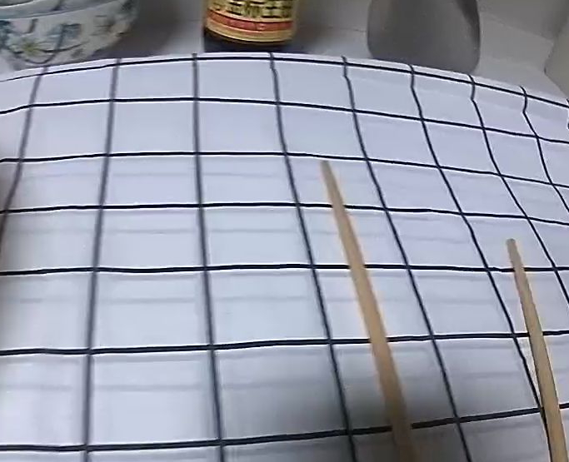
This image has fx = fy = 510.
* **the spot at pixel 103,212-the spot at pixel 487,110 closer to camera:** the spot at pixel 103,212
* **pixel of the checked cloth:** 164,285
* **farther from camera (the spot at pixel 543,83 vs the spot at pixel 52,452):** the spot at pixel 543,83
